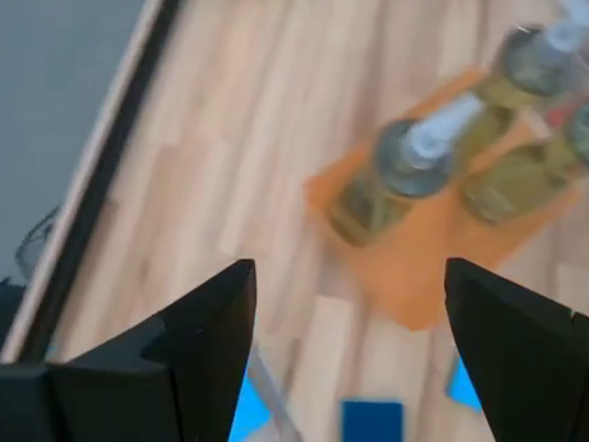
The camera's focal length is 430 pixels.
the far-edge soap bottle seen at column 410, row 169 is the destination; in depth from the camera, the blue sponge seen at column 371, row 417 goes closer
The gripper backs away from the far-edge soap bottle by moving to the left.
Horizontal side of the blue sponge where the fingertips appear: left
The way the far-edge soap bottle must go, vertically in the frame, to land at the blue sponge is down.
